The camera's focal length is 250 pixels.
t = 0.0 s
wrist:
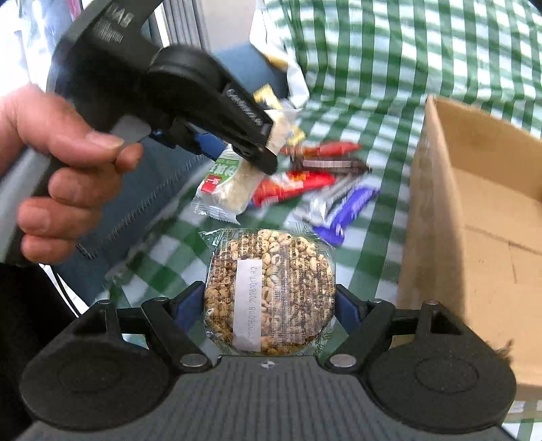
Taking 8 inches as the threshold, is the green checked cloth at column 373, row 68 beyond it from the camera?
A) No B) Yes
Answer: B
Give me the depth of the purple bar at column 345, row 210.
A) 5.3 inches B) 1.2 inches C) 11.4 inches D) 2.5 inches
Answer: C
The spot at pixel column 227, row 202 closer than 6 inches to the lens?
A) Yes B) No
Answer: B
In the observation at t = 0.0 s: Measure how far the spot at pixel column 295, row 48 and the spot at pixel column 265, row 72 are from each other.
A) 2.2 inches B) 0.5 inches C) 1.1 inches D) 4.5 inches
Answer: D
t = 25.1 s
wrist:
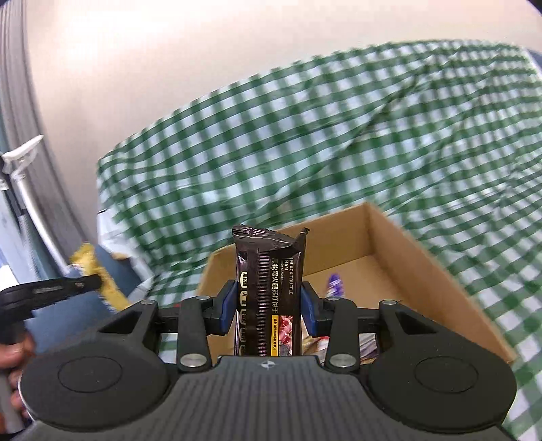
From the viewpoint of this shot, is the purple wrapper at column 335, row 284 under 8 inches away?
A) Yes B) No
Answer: B
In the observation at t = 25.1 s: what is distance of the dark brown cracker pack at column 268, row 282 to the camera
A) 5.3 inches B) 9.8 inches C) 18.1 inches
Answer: A
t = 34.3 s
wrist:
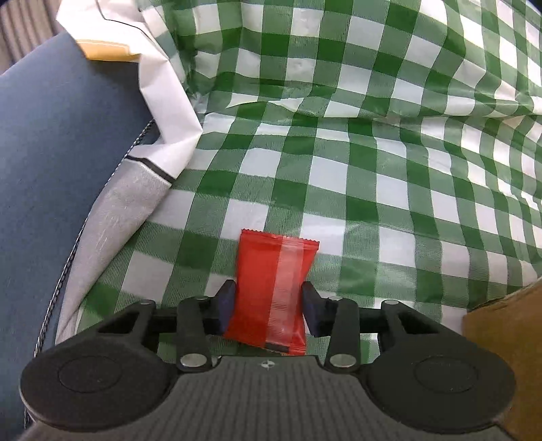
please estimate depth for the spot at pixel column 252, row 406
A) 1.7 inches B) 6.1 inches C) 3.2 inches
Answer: A
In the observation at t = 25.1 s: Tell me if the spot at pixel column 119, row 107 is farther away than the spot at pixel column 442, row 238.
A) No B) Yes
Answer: B
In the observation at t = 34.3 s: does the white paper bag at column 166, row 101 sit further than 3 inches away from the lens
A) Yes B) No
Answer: A
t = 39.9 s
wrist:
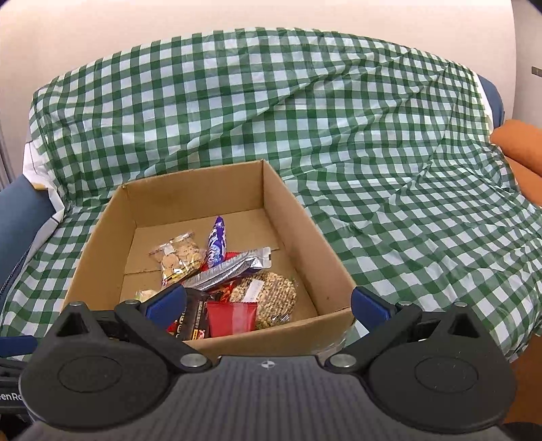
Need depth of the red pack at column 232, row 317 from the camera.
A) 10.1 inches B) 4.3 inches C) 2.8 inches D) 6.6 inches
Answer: A
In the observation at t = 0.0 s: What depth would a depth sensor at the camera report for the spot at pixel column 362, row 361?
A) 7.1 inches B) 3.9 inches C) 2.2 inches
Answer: C
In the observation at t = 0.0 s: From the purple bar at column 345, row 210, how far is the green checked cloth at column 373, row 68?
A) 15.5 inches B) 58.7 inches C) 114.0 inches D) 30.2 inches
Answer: A
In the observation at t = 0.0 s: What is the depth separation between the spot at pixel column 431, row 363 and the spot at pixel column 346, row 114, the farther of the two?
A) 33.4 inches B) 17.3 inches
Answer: B
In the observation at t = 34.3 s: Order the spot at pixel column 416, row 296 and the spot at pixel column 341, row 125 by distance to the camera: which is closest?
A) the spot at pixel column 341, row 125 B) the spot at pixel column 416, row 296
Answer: B
